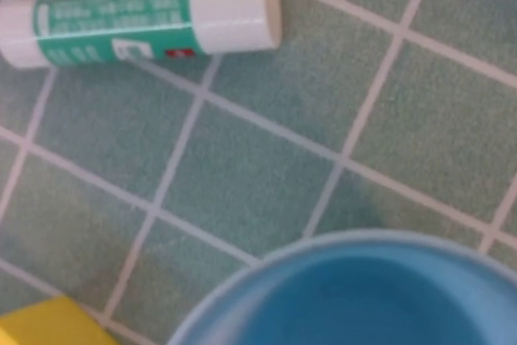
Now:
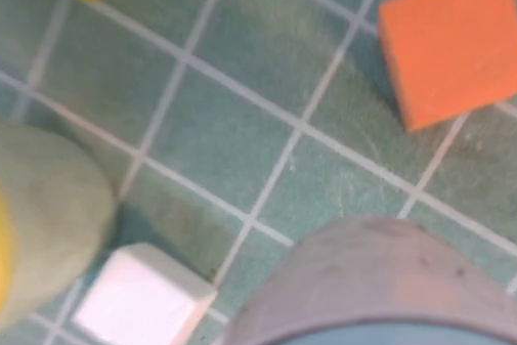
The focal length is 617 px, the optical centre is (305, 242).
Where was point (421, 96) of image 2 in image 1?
out of view
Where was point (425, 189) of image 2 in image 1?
out of view
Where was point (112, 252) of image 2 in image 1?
out of view
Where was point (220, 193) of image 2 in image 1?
out of view
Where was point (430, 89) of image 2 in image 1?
out of view
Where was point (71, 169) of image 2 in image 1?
out of view
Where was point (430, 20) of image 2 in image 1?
out of view
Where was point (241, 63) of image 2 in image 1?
out of view
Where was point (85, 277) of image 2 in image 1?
out of view
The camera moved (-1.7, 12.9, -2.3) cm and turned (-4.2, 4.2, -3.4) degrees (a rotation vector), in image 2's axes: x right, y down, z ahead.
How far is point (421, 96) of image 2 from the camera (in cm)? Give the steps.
Same point in image 1: out of view, so can't triangulate
Depth ~ 17.9 cm
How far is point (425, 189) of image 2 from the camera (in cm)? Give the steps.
Same point in image 1: out of view, so can't triangulate
Depth ~ 21.8 cm
